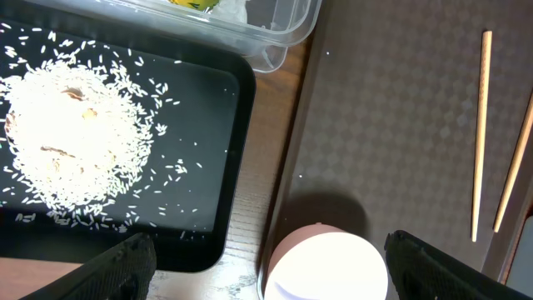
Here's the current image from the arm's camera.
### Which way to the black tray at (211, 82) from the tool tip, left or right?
left

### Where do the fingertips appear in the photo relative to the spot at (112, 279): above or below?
above

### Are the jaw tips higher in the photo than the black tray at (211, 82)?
no

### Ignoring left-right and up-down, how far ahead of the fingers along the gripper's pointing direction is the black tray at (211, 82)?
18.0 centimetres

